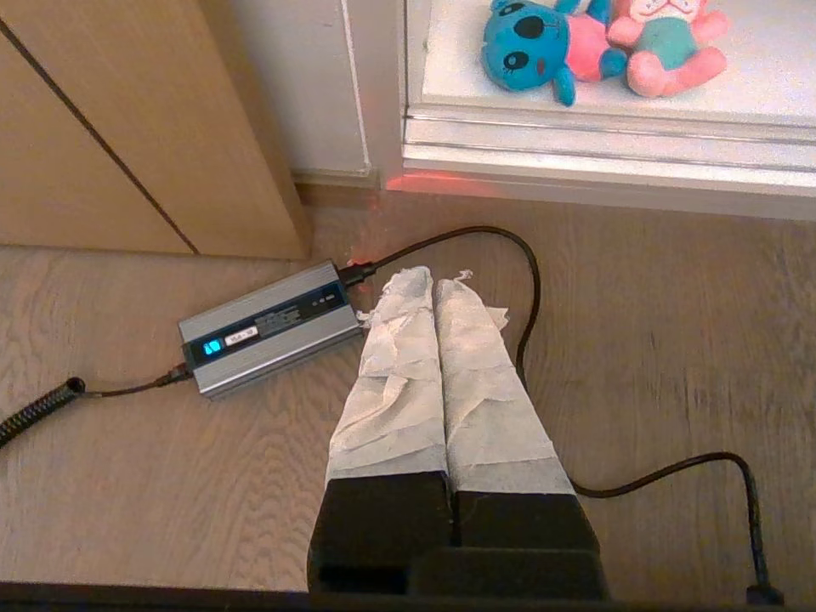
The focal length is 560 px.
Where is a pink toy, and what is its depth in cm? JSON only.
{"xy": [666, 28], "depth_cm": 71.8}
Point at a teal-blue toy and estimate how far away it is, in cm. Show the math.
Position in the image: (546, 43)
Endpoints: (482, 53), (625, 53)
Size in pixels = 625 - 482 = 143 px
Real size: about 18.6 cm
Distance from the camera = focal length * real size / size in pixels = 560 * 18.6 / 143 = 72.8 cm
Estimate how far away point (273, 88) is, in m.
0.633
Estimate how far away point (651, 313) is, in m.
0.755
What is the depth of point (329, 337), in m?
0.714
